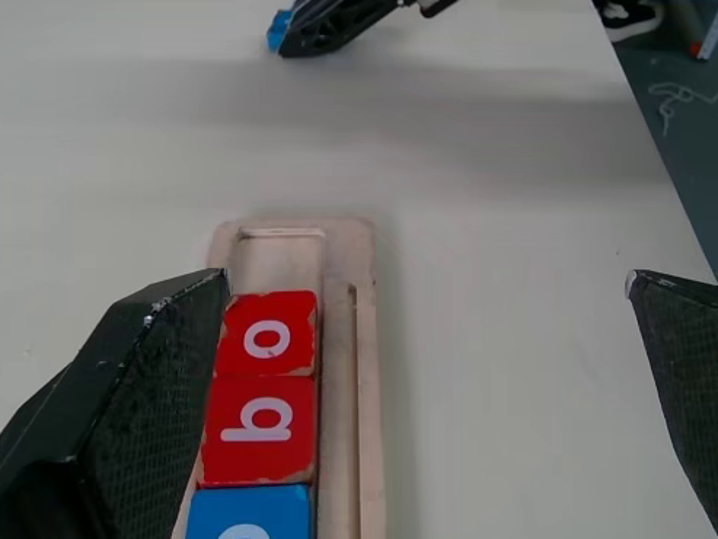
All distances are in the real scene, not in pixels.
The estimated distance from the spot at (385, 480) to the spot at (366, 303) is 0.056 m.
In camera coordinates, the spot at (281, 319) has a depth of 0.179 m.
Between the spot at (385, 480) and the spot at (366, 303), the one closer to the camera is the spot at (385, 480).
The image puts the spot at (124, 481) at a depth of 0.066 m.
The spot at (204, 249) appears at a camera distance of 0.212 m.
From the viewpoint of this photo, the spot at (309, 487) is 0.151 m away.
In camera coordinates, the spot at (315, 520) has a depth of 0.149 m.
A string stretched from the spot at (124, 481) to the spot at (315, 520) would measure 0.094 m.
